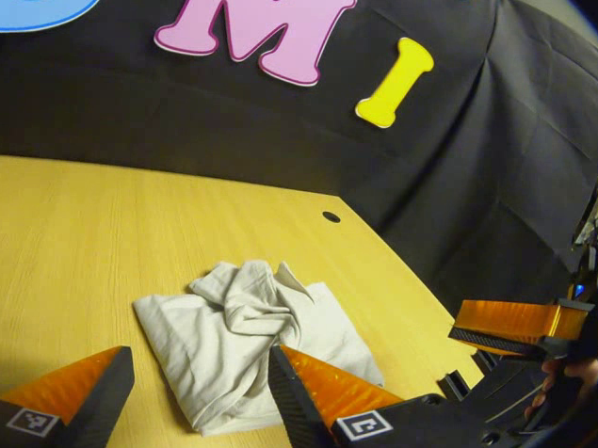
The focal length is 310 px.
the yellow wood-grain table @ (x=25, y=267) range from camera: 11 in
far object the surface at (x=127, y=362) vs the surface at (x=177, y=280): the surface at (x=177, y=280)
the surface at (x=122, y=221) depth estimate: 17 in
straight-line distance the yellow wood-grain table @ (x=25, y=267) to the surface at (x=177, y=280): 9 in
nearest to cam (the surface at (x=351, y=198)|the surface at (x=73, y=275)): the surface at (x=73, y=275)
point-to-point distance the surface at (x=240, y=232)–the surface at (x=122, y=221): 9 in
point-to-point distance the surface at (x=127, y=362)–the surface at (x=351, y=198): 35 in
the surface at (x=44, y=94) depth: 12 in
